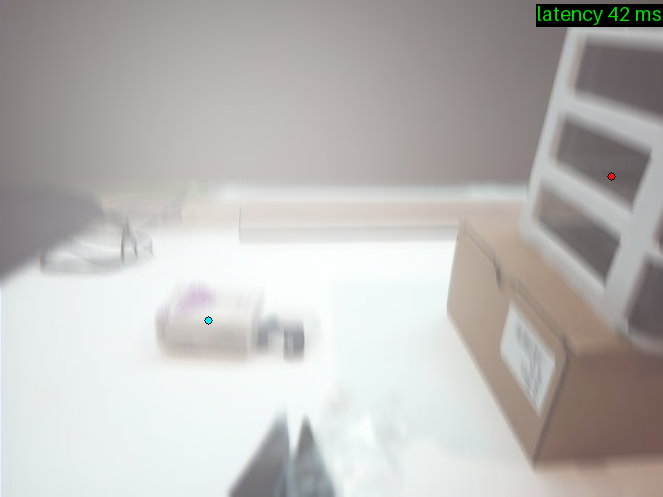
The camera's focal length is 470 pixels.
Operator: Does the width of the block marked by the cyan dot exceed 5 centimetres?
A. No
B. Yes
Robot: B
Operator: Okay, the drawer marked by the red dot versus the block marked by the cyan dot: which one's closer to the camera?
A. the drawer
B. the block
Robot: A
